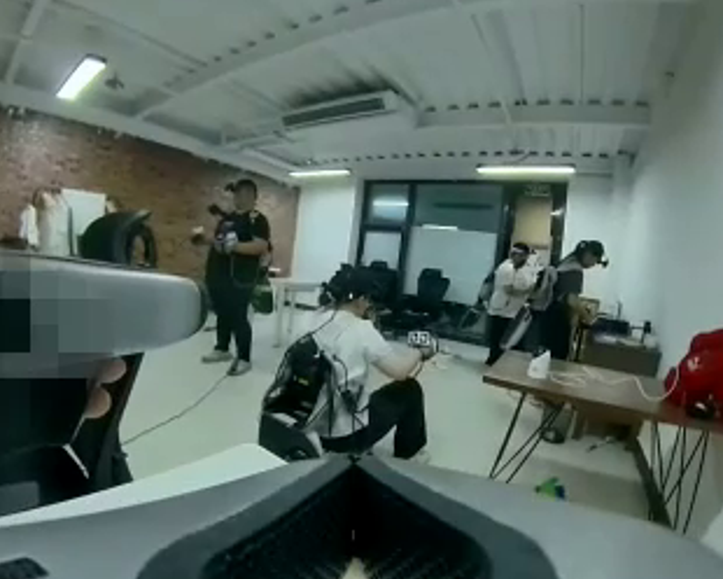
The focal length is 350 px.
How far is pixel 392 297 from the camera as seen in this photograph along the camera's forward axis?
17.540 ft

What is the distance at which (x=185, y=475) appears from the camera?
44.4 cm

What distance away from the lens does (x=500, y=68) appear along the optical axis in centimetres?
279.6

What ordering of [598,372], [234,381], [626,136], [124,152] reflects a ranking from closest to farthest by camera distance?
[598,372]
[234,381]
[626,136]
[124,152]

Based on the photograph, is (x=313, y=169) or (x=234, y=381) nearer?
(x=234, y=381)

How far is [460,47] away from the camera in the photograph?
2582mm

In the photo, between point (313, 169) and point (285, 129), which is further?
point (313, 169)

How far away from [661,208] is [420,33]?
243.3cm

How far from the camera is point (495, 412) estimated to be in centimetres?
282.7

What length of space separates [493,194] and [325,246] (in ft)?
8.388

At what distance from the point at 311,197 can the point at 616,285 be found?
14.481 feet

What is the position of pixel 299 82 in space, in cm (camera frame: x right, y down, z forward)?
(-66.4, -224.9, 349.5)

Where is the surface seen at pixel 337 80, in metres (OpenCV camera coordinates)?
(-0.250, -2.200, 3.401)

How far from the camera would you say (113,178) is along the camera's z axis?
3.995 meters

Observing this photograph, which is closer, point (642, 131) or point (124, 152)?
point (642, 131)

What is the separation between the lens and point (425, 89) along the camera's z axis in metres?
3.396

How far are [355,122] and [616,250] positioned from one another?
3607 millimetres

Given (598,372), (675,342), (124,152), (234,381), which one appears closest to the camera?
(598,372)

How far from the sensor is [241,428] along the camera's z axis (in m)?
2.192

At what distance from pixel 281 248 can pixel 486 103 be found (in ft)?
11.695

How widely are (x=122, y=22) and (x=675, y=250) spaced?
15.785 ft

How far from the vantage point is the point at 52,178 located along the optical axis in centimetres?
338.2

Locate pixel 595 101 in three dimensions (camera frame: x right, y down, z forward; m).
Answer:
(2.354, -1.878, 2.937)
